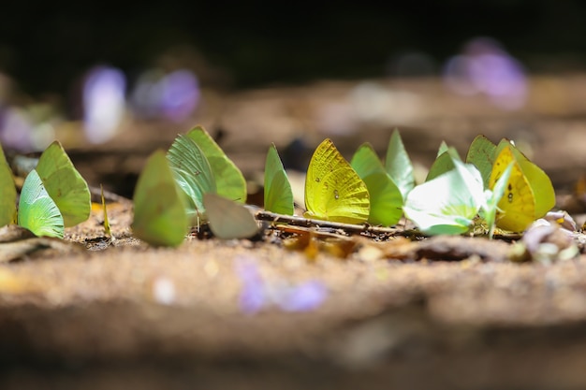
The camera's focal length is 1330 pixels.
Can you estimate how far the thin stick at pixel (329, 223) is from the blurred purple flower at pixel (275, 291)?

I'd say 99mm.

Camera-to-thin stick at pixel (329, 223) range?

Roughly 519mm.

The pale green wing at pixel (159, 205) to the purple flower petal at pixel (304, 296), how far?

roughly 77mm

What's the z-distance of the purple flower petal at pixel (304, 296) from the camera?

The camera is 419mm from the purple flower petal at pixel (304, 296).

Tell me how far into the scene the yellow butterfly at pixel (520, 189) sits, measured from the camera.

Somewhere near 500mm.

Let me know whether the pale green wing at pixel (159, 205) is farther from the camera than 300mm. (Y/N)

Y

